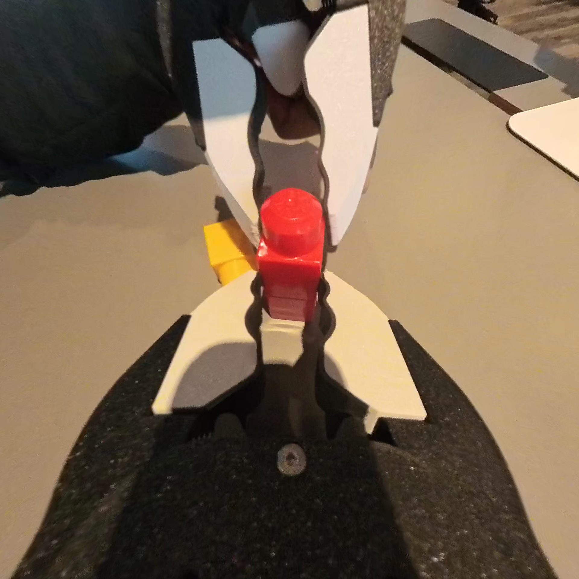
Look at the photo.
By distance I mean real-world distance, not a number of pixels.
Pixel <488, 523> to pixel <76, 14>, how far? 0.327 metres
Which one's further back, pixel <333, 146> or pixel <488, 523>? Pixel <333, 146>
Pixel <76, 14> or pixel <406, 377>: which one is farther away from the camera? Pixel <76, 14>
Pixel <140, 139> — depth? 0.249 metres
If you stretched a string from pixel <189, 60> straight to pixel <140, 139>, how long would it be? 0.189 metres
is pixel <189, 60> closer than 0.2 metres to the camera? Yes
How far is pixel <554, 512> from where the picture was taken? 0.123 metres
